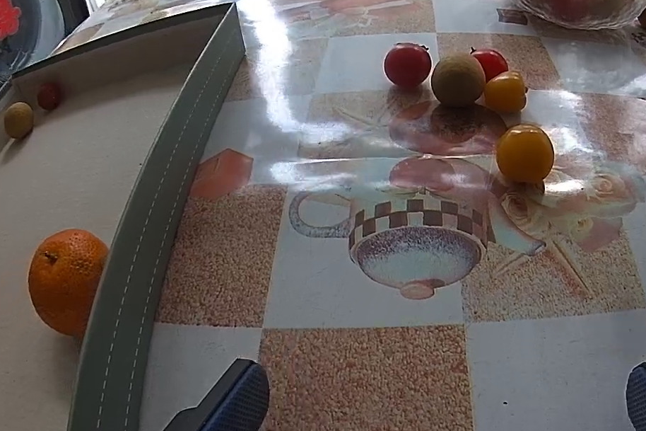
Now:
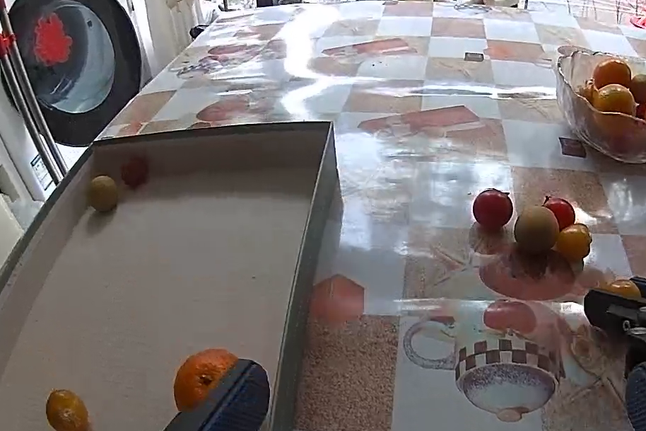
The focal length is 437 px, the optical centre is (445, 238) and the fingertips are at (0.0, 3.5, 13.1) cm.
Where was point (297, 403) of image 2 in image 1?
[162, 290]
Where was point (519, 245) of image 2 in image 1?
[440, 102]
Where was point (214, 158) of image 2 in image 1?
[123, 66]
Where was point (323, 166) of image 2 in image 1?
[215, 39]
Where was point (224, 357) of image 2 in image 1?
[79, 235]
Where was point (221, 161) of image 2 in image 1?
[130, 67]
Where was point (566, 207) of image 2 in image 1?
[496, 58]
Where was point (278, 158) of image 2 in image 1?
[185, 52]
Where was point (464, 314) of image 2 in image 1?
[366, 174]
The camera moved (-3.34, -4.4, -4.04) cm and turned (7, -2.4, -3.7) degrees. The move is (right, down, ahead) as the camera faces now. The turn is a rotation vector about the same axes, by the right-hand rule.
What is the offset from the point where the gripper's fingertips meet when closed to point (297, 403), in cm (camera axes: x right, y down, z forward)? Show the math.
Same point in image 1: (162, 290)
Lens distortion: too large to triangulate
Estimated depth ≈ 17.7 cm
Right of the camera ≈ -6.6 cm
Down from the camera ≈ 7.3 cm
From the fingertips = (right, down, depth) − fingertips = (-6.6, 7.3, 17.7) − (0.0, 3.5, 13.1) = (-6.6, 3.8, 4.6) cm
If I closed now, would that point be between the fingertips? no
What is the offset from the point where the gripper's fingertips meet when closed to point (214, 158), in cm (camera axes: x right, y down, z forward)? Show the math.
Same point in image 1: (123, 66)
Lens distortion: too large to triangulate
Estimated depth ≈ 27.6 cm
Right of the camera ≈ -16.4 cm
Down from the camera ≈ -5.7 cm
From the fingertips = (right, down, depth) − fingertips = (-16.4, -5.7, 27.6) − (0.0, 3.5, 13.1) = (-16.4, -9.2, 14.5) cm
If I closed now, would that point be between the fingertips? no
